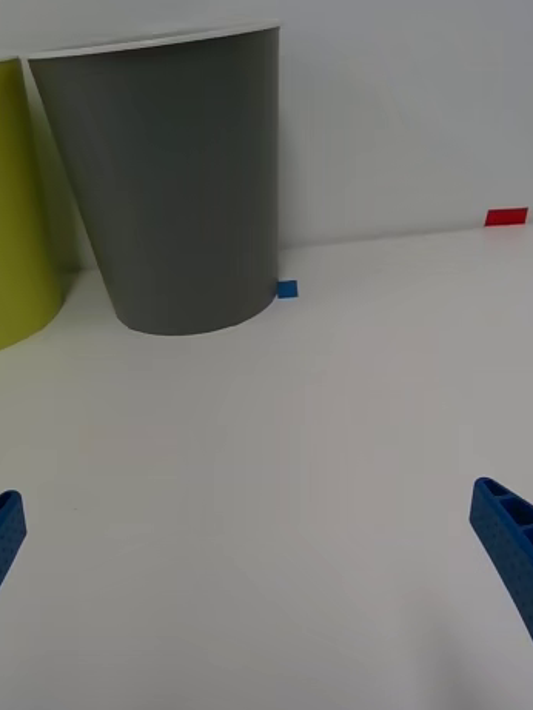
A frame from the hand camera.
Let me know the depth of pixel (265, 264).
20.8 in.

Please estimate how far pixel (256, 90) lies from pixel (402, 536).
12.6 in.

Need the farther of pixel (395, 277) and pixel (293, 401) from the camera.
Pixel (395, 277).

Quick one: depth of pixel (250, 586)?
11.6 in.

